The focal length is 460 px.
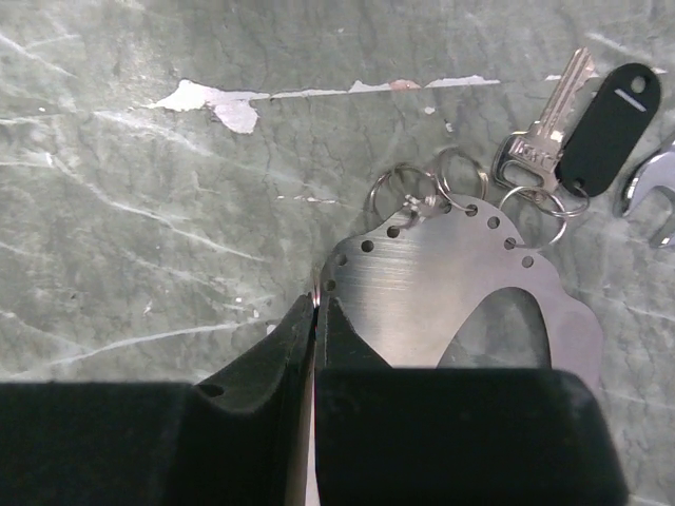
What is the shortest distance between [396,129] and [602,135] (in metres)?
0.071

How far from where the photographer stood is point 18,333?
0.165 m

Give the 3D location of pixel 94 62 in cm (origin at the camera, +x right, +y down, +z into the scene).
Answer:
(-8.0, -6.2, 14.9)

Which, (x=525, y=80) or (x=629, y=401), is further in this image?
(x=629, y=401)

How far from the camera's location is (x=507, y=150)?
159mm

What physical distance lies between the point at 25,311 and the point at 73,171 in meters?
0.054

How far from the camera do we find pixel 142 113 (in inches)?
5.99

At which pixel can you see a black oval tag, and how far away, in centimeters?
(611, 127), 15.5 centimeters

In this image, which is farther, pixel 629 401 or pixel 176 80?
pixel 629 401

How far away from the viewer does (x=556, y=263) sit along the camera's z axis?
16.8 centimetres

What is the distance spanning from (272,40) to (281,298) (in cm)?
8.8

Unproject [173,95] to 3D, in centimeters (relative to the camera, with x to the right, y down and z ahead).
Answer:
(-5.5, -5.2, 15.1)

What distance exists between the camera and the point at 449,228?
16.2 cm

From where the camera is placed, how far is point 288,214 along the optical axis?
0.526 feet

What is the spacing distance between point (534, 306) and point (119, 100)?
0.163 meters

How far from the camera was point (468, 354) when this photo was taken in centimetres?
17.3

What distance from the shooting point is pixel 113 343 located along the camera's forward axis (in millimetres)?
167
